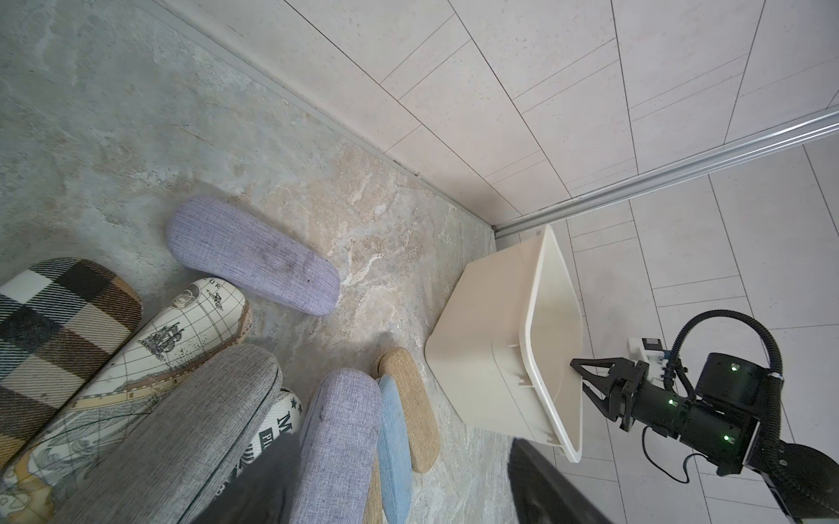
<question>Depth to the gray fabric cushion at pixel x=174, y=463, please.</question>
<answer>6.1 inches</answer>
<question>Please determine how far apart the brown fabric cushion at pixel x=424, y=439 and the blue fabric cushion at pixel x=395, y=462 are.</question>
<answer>3.0 inches</answer>
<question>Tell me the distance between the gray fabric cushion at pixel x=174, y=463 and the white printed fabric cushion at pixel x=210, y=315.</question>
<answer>3.8 inches</answer>
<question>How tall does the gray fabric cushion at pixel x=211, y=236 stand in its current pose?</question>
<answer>1.4 inches</answer>
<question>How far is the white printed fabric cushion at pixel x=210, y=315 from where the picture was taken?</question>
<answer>8.7 inches</answer>
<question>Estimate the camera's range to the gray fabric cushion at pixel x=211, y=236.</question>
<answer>9.3 inches</answer>
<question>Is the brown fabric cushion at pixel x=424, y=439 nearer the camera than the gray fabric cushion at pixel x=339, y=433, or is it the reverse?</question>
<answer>The gray fabric cushion</answer>
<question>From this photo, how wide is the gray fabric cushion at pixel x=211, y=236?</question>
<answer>2.2 inches</answer>
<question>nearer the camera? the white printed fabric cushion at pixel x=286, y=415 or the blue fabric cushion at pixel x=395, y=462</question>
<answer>The white printed fabric cushion</answer>
